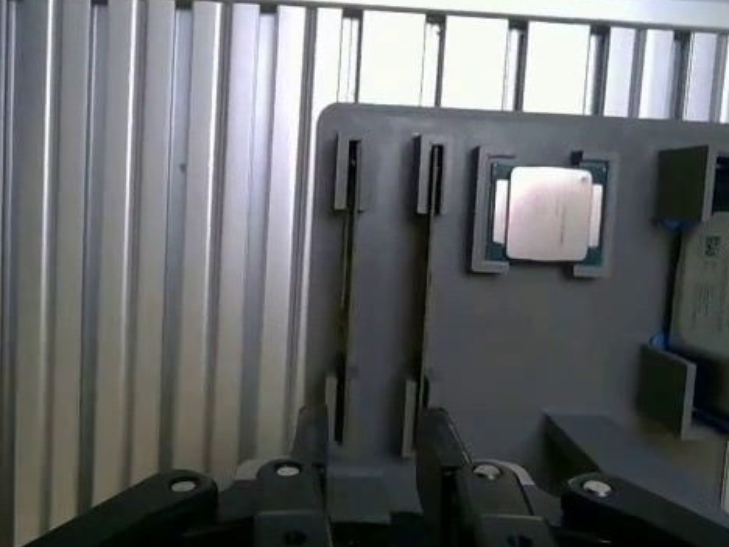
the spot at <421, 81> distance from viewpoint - 12 inches
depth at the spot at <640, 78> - 12 inches
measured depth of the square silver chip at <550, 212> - 11 inches
